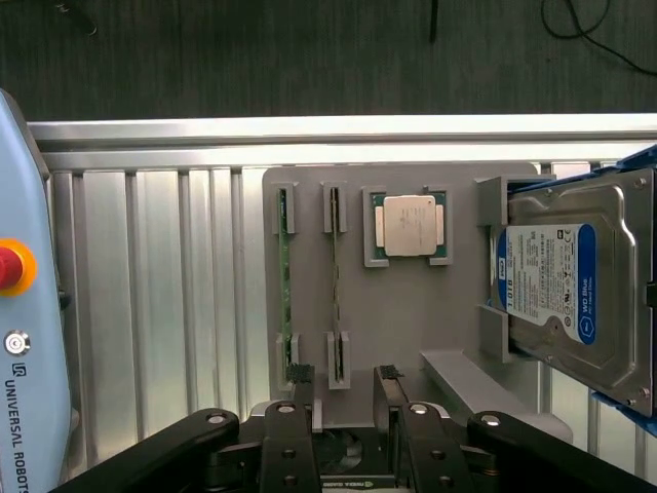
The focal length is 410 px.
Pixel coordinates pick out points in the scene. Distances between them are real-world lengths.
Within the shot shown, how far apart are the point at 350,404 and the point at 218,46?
3.692ft

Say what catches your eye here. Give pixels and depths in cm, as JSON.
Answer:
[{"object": "drive", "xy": [566, 288], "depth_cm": 20.9}, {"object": "CPU", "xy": [410, 224], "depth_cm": 28.9}, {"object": "tray", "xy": [412, 309], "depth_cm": 30.5}, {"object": "ram", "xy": [334, 270], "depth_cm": 29.7}]

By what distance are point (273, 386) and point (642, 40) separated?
4.959ft

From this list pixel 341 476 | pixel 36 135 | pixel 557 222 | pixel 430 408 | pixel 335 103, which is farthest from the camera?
pixel 335 103

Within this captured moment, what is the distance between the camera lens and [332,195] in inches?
11.02

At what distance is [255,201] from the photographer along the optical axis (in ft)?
1.000

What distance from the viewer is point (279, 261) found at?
11.84 inches

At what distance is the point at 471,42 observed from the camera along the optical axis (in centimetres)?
116.3

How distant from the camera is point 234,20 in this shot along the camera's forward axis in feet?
3.715

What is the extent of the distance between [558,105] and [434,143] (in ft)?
3.647

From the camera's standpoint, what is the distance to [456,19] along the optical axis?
1159mm

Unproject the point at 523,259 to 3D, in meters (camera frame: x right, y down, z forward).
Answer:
(0.122, 0.005, 0.251)

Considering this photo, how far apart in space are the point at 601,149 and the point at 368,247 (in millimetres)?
202

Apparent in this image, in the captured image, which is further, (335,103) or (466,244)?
(335,103)

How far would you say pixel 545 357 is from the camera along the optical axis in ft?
0.760

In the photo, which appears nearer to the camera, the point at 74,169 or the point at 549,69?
the point at 74,169

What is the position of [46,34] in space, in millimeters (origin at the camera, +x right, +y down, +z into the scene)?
(-778, -601, 1108)

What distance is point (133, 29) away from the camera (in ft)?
3.673
